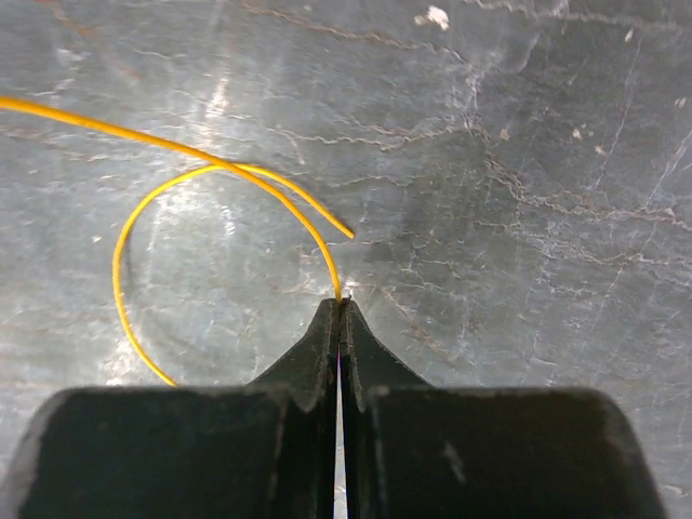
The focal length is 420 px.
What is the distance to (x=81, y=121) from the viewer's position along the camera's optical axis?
6.16 inches

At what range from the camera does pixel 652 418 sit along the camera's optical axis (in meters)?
0.196

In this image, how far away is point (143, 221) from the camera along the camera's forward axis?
171 mm

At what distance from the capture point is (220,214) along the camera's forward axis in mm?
168

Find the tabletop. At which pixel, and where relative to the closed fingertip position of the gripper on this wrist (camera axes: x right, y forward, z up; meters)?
(519, 130), offset (0.065, 0.002, 0.065)

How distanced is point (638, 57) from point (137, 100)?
175 millimetres

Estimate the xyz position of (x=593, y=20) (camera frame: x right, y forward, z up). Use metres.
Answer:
(0.082, 0.137, 0.079)

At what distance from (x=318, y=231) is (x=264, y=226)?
0.022 meters

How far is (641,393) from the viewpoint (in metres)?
0.191

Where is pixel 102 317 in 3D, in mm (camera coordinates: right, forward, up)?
(-109, 189, -26)

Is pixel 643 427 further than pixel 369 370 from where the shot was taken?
Yes

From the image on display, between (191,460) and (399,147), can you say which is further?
(399,147)

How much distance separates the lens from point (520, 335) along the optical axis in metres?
0.182

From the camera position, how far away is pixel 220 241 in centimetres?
17.2

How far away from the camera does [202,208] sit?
6.59 inches

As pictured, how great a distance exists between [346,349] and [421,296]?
0.084m

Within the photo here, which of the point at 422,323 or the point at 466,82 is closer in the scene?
the point at 466,82

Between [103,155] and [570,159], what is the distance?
17.6 cm
